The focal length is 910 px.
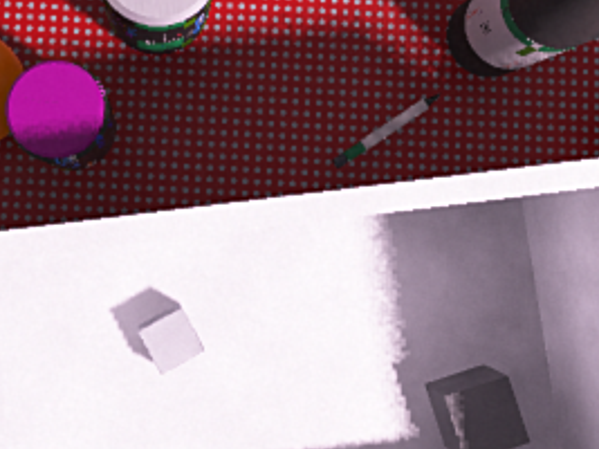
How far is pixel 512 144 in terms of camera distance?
66.9 centimetres

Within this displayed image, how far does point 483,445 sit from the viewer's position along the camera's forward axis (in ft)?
2.032

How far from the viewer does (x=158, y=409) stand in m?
0.630

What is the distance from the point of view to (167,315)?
598 millimetres

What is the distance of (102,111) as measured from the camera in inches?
19.82

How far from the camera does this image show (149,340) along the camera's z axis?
0.596m

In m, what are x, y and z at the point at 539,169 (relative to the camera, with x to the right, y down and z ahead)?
(0.110, -0.027, 0.441)

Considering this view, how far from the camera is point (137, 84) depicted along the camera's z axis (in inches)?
24.67

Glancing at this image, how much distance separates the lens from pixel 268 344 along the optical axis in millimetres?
641

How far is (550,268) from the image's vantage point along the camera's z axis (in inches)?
25.18

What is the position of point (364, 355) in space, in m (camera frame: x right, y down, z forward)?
(0.042, 0.089, 0.651)
